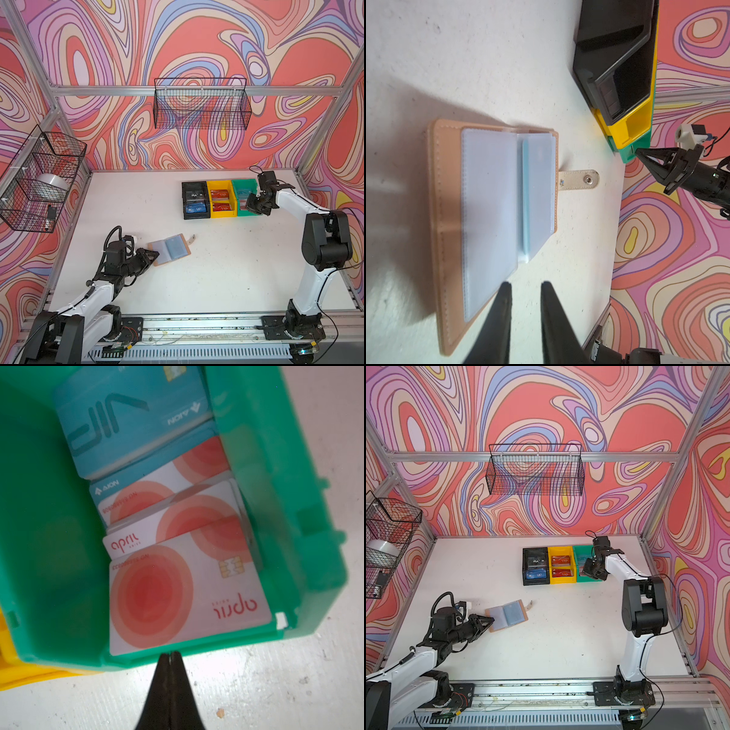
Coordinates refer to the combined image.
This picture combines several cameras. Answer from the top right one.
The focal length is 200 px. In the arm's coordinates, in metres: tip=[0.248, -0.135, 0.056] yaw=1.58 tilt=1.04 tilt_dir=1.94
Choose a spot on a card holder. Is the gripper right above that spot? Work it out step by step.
Card holder: at (447, 220)
Spot straight below the gripper: (478, 275)
Gap right in the image ≈ -0.019 m
Gap up in the image ≈ 0.035 m
Image right, in the arm's axes = (cos(yaw), sin(yaw)) = (cos(1.58), sin(1.58)) = (-0.009, 1.000)
Image up, in the arm's axes = (-sin(yaw), cos(yaw)) = (-1.000, -0.009)
Move = gap right * image right + gap up * image up = -0.019 * (-0.009, 1.000) + 0.035 * (-1.000, -0.009) = (-0.035, -0.019) m
New position = tip + move = (0.248, -0.135) + (-0.035, -0.019) = (0.213, -0.154) m
Length of the move = sqrt((-0.035)^2 + (-0.019)^2) = 0.040 m
Lined up (within 0.02 m)? 0.040 >= 0.02, so no
